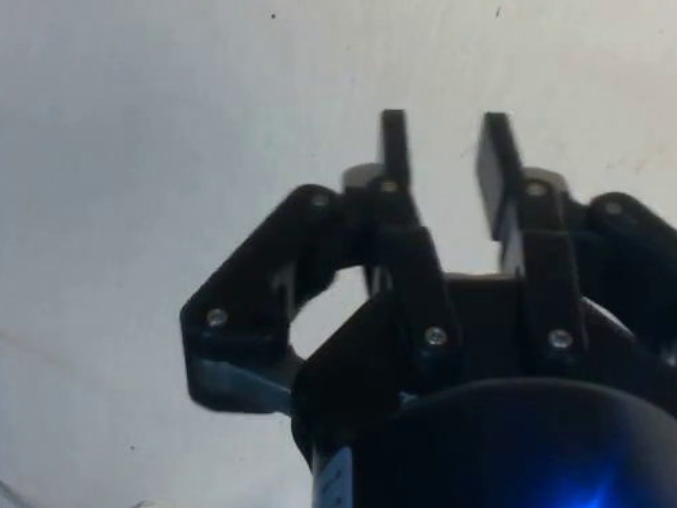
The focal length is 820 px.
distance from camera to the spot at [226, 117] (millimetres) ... 473
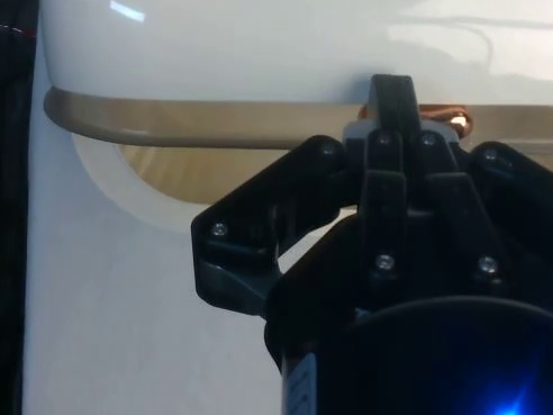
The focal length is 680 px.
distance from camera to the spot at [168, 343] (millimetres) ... 634
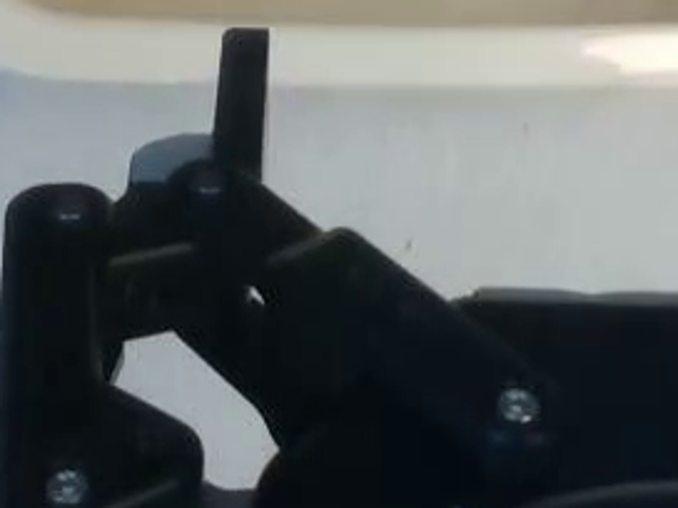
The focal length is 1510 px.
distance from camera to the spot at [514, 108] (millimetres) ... 645
